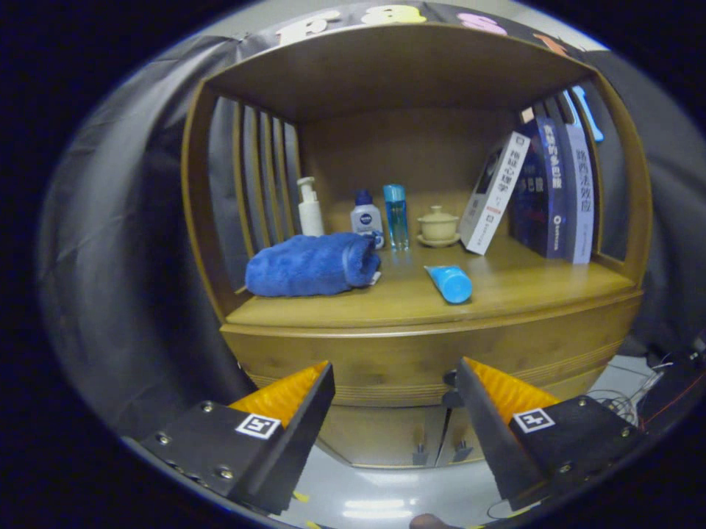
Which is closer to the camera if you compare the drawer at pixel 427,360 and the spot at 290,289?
The drawer at pixel 427,360.
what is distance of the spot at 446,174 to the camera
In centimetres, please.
48.0 cm.
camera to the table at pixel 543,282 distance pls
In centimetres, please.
22.5 cm.
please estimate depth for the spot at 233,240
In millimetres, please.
635 mm.
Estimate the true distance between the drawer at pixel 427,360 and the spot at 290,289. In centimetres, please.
18.4 cm.
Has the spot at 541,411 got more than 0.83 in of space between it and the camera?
Yes.
